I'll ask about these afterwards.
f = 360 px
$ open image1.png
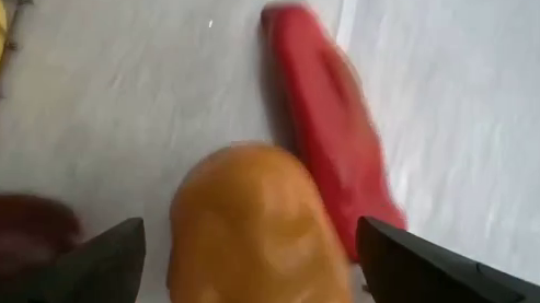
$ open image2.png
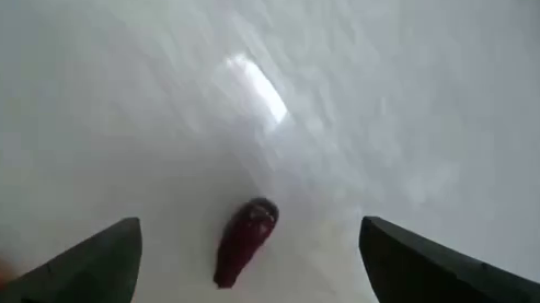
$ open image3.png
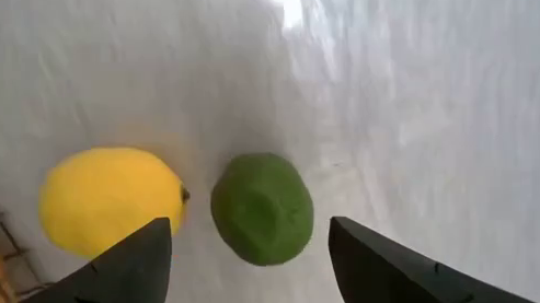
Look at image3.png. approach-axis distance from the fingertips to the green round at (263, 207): 4.2 cm
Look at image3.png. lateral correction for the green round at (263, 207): right: 0.9 cm
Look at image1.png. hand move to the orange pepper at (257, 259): right: 0.2 cm, then down: 0.9 cm, then back: 0.0 cm
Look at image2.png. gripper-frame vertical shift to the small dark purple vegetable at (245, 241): down: 4.7 cm
